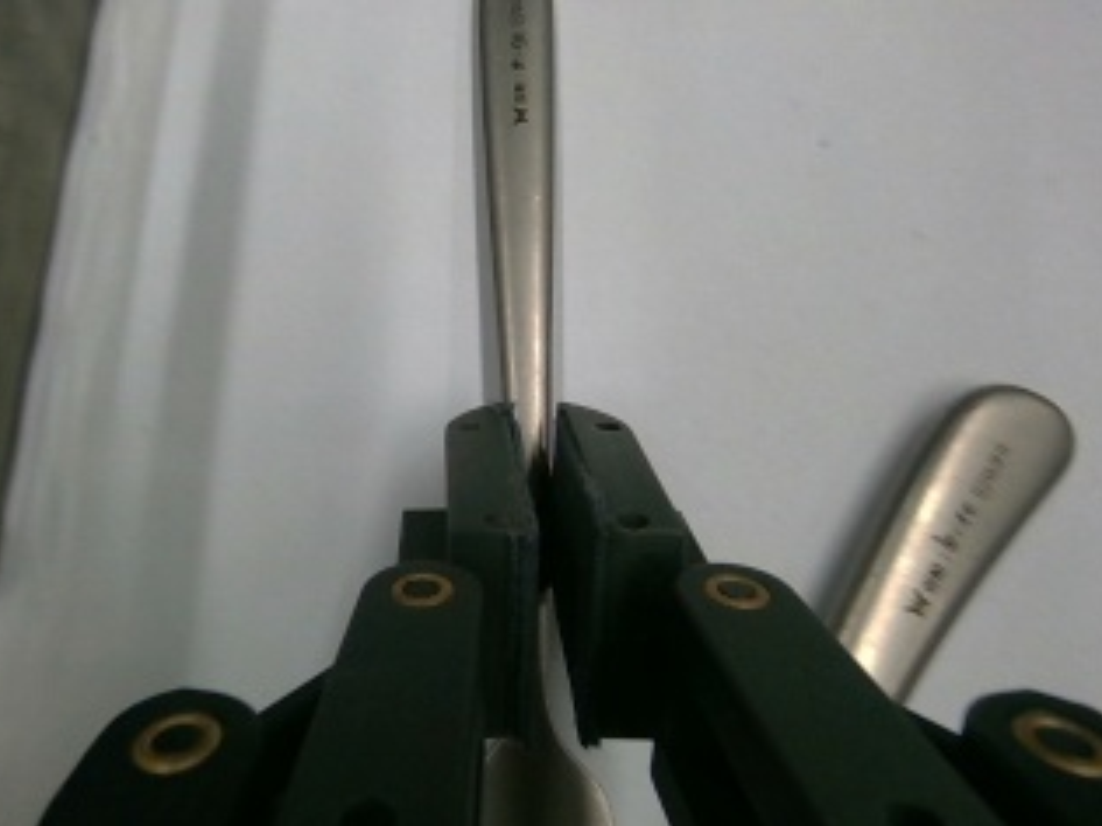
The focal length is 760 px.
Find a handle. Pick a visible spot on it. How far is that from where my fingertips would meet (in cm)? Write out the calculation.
Where the fingertips would meet: pixel (534, 463), depth ≈ 11.2 cm
Handle: pixel (991, 463), depth ≈ 10.6 cm
Ahead = object depth − fingertip depth = 10.6 − 11.2 = -0.6 cm
Right of the fingertips ≈ 6.4 cm
Down from the fingertips ≈ 0.0 cm
Total distance = √(ahead² + right² + down²) = √((-0.6)² + 6.4² + 0.0²) = 6.4 cm
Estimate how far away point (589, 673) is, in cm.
7.6
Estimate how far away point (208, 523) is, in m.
0.114
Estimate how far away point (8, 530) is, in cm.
11.5
